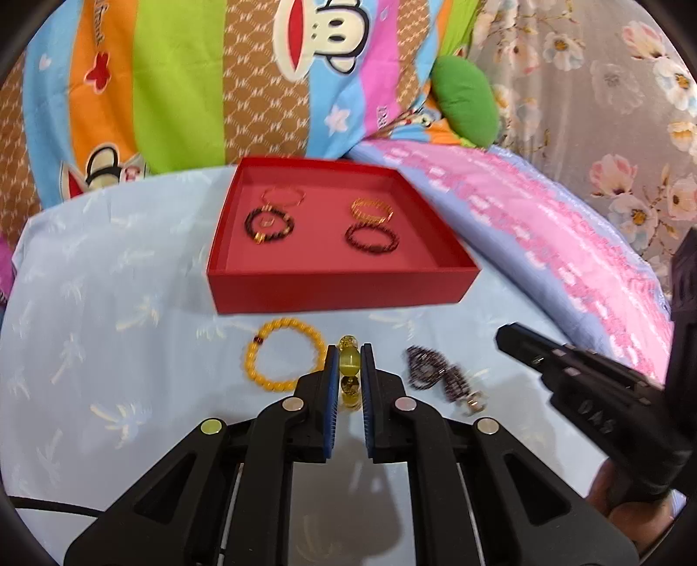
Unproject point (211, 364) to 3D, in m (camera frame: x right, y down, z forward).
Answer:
(-0.101, 0.061, 0.174)

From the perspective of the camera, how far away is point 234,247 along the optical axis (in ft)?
0.85

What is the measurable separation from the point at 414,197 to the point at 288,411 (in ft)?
1.10

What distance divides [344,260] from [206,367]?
0.17 m

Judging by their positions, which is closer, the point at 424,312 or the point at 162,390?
the point at 162,390

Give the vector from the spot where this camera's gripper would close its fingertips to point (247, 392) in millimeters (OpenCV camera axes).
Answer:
(-70, 41, 36)

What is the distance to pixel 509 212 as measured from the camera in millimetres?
413

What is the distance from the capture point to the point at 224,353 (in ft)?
0.60

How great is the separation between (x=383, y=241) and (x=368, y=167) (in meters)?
0.14

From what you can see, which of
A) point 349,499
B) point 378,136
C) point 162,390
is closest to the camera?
point 349,499

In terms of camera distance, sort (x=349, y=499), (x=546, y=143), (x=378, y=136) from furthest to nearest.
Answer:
(x=546, y=143)
(x=378, y=136)
(x=349, y=499)

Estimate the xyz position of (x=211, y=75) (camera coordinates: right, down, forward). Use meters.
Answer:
(-0.195, -0.296, 0.259)

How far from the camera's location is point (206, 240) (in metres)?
0.26

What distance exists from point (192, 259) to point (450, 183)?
0.42 meters

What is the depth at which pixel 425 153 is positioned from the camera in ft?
1.74

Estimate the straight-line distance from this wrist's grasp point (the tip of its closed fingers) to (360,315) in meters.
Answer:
0.10

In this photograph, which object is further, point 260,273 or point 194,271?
point 194,271

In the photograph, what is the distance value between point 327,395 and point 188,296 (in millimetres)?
189

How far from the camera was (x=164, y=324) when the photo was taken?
0.18 metres

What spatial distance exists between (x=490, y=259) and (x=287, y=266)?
10.76 inches

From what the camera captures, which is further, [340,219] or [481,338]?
[340,219]

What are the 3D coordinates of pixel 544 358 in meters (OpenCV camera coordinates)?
(0.103, 0.040, 0.109)

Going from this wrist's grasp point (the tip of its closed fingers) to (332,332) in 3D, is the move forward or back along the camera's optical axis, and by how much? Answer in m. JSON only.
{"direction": "forward", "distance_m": 0.086}

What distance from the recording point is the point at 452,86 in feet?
2.02

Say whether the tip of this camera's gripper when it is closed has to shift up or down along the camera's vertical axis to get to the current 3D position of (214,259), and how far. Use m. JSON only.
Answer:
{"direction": "up", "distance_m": 0.053}

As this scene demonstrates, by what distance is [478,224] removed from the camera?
346 millimetres

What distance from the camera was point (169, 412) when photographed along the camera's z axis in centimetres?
13.8
